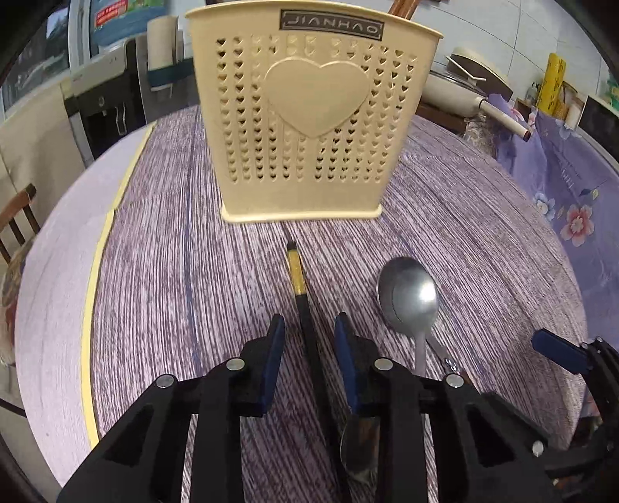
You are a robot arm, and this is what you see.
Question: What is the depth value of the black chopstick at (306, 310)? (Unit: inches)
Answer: Approx. 5.2 inches.

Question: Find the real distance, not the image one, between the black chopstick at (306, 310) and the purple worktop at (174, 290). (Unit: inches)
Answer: Approx. 3.4 inches.

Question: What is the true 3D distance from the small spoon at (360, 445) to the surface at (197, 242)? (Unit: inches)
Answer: Approx. 6.5 inches.

